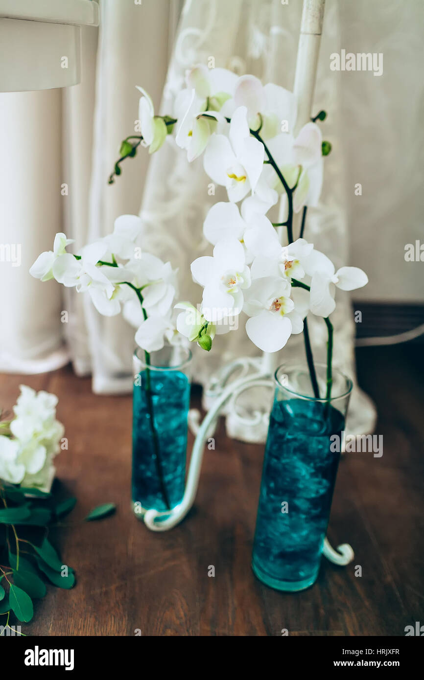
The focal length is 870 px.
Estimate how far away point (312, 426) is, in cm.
104.1
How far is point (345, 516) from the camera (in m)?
1.28
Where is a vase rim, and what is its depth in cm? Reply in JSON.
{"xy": [305, 369], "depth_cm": 109.1}
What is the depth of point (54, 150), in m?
1.50
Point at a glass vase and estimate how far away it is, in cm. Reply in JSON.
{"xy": [298, 477], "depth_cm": 105.8}
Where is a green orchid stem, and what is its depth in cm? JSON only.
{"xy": [147, 393], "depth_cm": 112.7}
